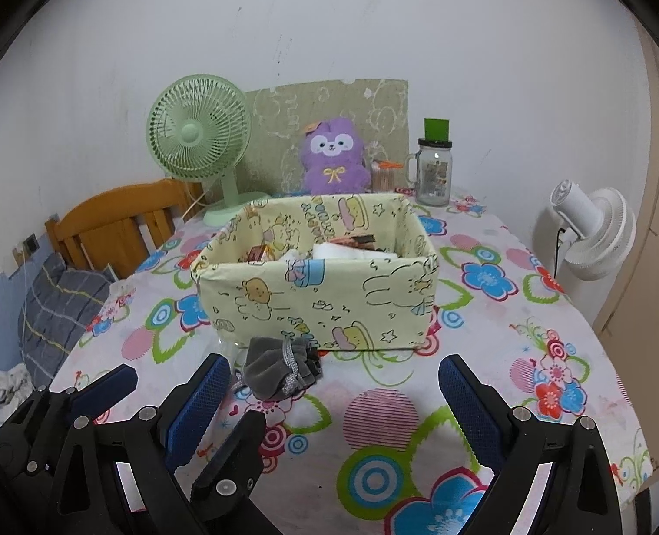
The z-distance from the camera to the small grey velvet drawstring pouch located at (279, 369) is 18.9 cm.
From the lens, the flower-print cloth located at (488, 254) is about 35.4 cm away.
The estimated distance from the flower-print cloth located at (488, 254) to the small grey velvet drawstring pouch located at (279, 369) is 33.7 cm.
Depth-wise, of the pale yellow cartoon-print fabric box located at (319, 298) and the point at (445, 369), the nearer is the point at (445, 369).
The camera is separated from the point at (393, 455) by 15.0 cm.
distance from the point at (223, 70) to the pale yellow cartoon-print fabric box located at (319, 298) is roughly 65.1 cm
